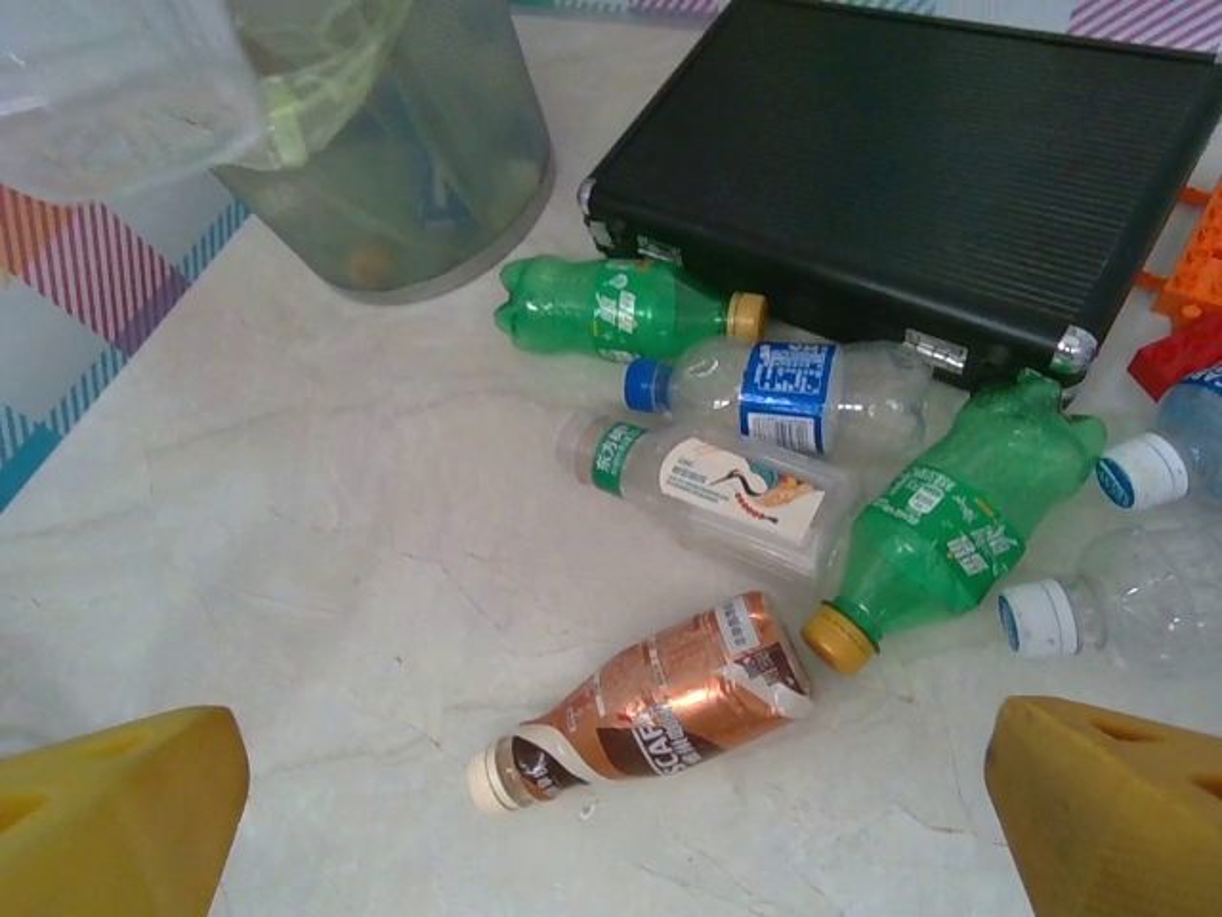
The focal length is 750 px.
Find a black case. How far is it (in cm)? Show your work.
Position in the image: (898, 172)
Opposite edges: (604, 156), (1159, 231)
Size in the image = √((1159 - 604)² + (231 - 156)²) = 560 px
Actual size ≈ 29.8 cm
Distance = focal length × actual size / size in the image = 750 × 29.8 / 560 = 39.9 cm
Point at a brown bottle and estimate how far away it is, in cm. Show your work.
Position in the image: (650, 717)
Opposite edges: (607, 662), (658, 777)
Size in the image = √((658 - 607)² + (777 - 662)²) = 126 px
Actual size ≈ 5.3 cm
Distance = focal length × actual size / size in the image = 750 × 5.3 / 126 = 31.5 cm
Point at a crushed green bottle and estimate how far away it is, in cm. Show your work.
Position in the image: (955, 507)
Opposite edges: (827, 656), (1061, 410)
Size in the image = √((1061 - 827)² + (656 - 410)²) = 340 px
Actual size ≈ 15.1 cm
Distance = focal length × actual size / size in the image = 750 × 15.1 / 340 = 33.3 cm
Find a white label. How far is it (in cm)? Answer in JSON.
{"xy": [716, 478], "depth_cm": 35.3}
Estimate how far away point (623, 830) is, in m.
0.349
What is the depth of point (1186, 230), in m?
0.409
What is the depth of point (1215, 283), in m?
0.371
